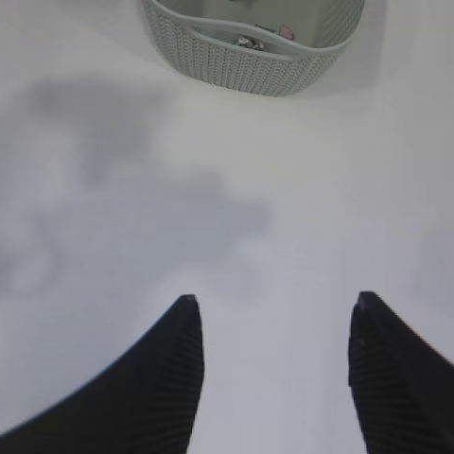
**Question:** Need to know: does aligning with the basket seen at column 196, row 32 require a leftward move of the jaws? (yes/no)
**Answer:** Yes.

**Question:** Say whether I should move up or down, in my camera's view, to point at the basket seen at column 196, row 32.
**Answer:** Up.

**Question:** Would moving the gripper 30 centimeters in its pointing direction leave it still before the basket seen at column 196, row 32? (yes/no)
**Answer:** No.

